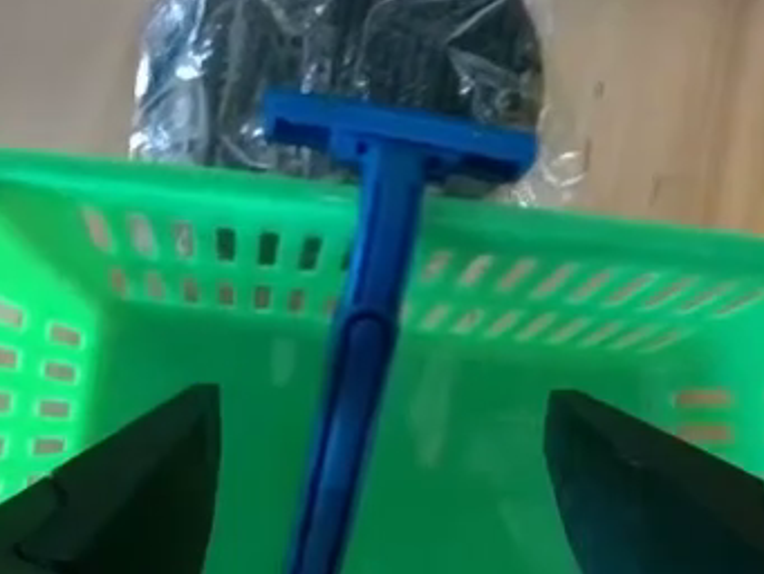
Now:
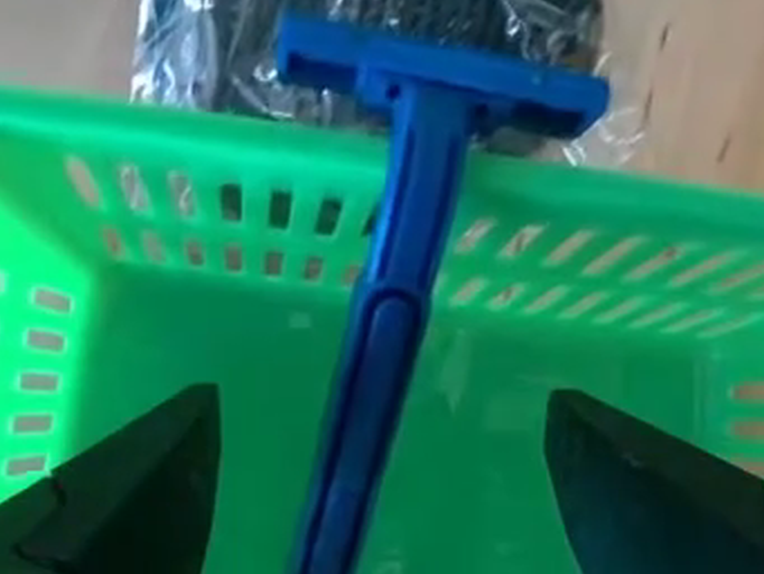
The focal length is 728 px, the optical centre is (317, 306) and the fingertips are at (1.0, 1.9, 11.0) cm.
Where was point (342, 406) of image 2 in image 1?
[325, 418]
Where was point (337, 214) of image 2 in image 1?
[317, 251]
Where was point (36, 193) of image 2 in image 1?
[57, 240]
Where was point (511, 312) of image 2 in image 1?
[472, 335]
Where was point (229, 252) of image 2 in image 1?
[222, 288]
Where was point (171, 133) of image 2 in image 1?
[174, 186]
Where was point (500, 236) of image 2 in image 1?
[457, 267]
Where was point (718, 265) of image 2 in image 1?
[645, 287]
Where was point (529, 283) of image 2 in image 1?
[486, 308]
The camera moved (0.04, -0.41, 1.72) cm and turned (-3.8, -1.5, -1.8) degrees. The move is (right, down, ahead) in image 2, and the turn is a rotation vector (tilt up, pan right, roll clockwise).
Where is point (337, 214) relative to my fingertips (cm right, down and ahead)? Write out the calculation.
Same point in image 1: (317, 251)
Lens distortion: small, but there's too little parallax to triangulate reliably
Depth by eye: about 10.5 cm
Right of the camera = (x - centre x) * depth / focal length = (337 - 317) * 10.5 / 728 = 0.3 cm
Down from the camera = (y - centre y) * depth / focal length = (214 - 306) * 10.5 / 728 = -1.3 cm
From the fingertips = (right, down, depth) - fingertips = (0.3, -1.3, 10.5) - (1.0, 1.9, 11.0) = (-0.7, -3.2, -0.5) cm
Is that point where the fingertips would close? no
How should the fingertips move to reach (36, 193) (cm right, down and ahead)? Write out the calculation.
Same point in image 1: (57, 240)
Lens distortion: small
Corrected for the turn = (57, 240) rotated by (3.8, 1.5, 1.8) degrees = (79, 184)
Parallax in x = 79 - 36 = 43 px
Pixels from centre = 79 - 317 = -238 px
Depth = (focal length * move right - pixels from centre * move ahead) / parallax = (728 * 0.04 - (-238) * 1.72) / 43 = (29.12 - (-409.36)) / 43 = 438.48 / 43 = 10.2 cm
Right of the camera = (x - centre x) * depth / focal length = (36 - 317) * 10.2 / 728 = -3.9 cm
Down from the camera = (y - centre y) * depth / focal length = (193 - 306) * 10.2 / 728 = -1.6 cm
From the fingertips = (right, down, depth) - fingertips = (-3.9, -1.6, 10.2) - (1.0, 1.9, 11.0) = (-4.9, -3.5, -0.8) cm
Is that point where the fingertips would close? no
